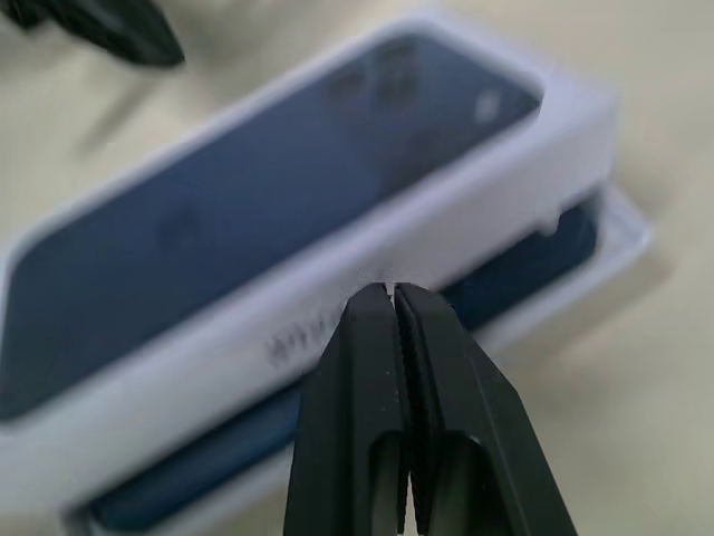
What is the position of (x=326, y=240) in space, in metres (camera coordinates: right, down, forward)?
(-0.005, -0.006, 0.098)

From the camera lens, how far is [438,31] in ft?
0.43

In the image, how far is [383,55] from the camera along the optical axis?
0.14 m

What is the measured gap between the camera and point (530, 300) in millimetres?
124

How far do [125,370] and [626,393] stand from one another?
0.12 m

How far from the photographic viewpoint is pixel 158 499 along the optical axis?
0.340 ft

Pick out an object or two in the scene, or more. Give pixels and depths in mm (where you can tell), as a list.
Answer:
- dark navy phone [524,262]
- white box [625,239]: 126 mm

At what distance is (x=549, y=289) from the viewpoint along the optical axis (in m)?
0.12

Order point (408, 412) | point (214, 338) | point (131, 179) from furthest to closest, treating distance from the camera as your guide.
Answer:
point (131, 179)
point (214, 338)
point (408, 412)

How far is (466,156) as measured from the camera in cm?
10.1

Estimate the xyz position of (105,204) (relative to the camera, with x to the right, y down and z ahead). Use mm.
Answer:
(-74, -19, 132)

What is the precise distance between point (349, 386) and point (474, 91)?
8.7 cm

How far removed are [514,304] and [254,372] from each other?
0.07m

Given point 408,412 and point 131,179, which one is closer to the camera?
point 408,412

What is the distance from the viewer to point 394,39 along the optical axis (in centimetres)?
13.8

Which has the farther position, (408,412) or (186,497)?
(186,497)

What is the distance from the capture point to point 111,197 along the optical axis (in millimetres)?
134

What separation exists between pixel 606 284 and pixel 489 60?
71 millimetres
